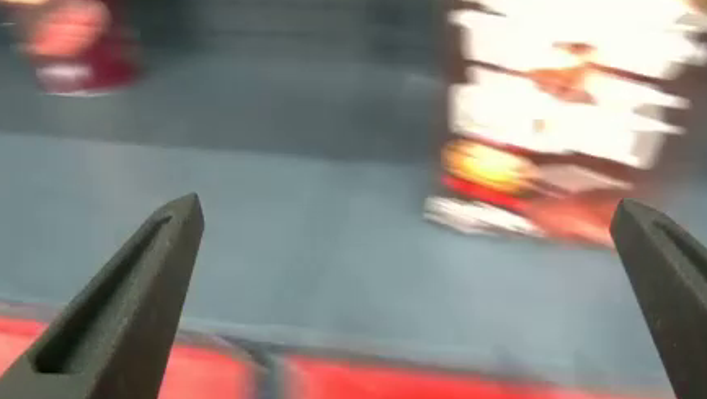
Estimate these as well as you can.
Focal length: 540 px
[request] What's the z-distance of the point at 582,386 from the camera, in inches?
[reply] about 7.5 inches
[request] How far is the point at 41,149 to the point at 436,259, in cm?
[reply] about 25.3 centimetres
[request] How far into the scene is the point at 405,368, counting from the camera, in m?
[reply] about 0.205 metres
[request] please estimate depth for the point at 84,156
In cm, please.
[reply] about 33.1 centimetres
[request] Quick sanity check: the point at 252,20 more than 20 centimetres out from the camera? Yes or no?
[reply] yes
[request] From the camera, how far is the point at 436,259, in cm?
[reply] about 24.9 centimetres
